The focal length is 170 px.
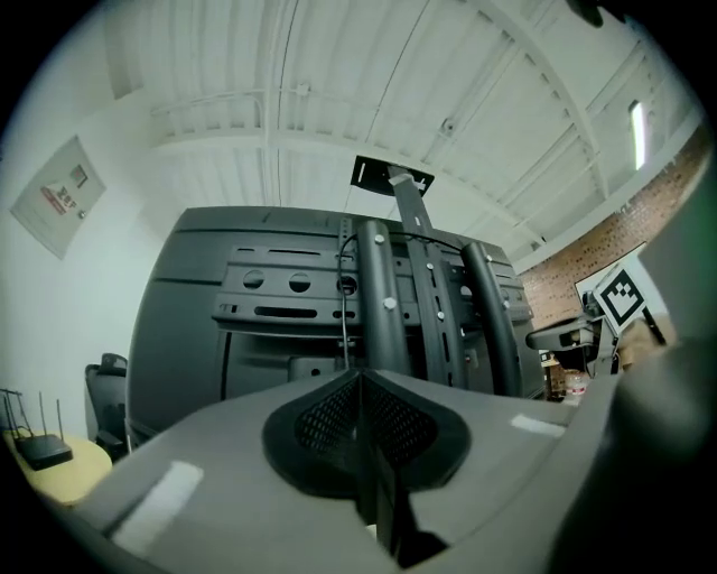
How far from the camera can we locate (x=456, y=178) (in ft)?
4.735

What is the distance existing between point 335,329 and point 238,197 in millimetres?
2151

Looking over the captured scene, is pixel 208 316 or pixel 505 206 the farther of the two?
pixel 505 206

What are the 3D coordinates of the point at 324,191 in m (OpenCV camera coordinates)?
(-0.333, -1.028, 1.624)

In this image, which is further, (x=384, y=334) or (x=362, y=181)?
(x=362, y=181)

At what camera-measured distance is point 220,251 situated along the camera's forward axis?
0.304m

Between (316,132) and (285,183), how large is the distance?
0.611m

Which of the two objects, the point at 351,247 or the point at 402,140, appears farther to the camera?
the point at 402,140

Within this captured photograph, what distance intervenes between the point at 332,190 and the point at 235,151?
1.009 m

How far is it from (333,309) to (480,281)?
25.3 cm

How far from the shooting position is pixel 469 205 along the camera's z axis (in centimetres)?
173.5

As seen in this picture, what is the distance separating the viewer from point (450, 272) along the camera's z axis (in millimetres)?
292

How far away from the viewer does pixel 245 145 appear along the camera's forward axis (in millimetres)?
930

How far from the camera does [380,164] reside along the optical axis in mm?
423

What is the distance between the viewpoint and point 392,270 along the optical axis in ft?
0.691

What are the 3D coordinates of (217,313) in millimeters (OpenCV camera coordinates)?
(-179, 33, 183)

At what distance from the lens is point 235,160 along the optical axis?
45.59 inches

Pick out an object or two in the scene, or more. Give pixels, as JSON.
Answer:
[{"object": "thin black cable", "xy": [344, 325]}]
